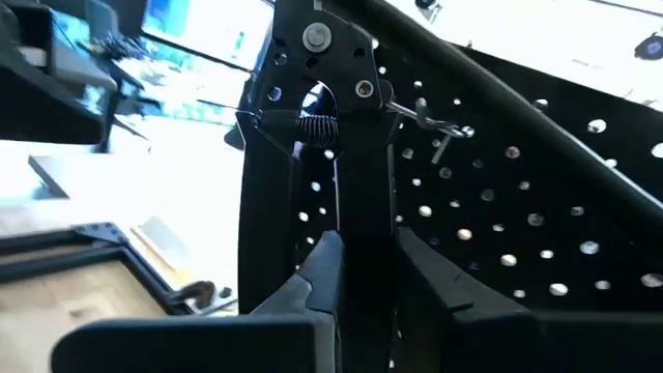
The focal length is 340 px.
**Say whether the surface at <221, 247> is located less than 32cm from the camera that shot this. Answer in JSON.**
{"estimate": false}

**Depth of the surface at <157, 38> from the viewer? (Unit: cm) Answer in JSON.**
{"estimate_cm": 309.8}

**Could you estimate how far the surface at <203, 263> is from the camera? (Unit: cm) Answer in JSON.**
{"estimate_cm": 65.9}

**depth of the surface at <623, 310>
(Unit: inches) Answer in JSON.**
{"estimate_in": 6.3}

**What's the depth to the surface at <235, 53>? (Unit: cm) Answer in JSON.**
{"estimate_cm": 373.4}

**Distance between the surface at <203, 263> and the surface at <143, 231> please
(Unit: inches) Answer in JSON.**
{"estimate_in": 4.9}

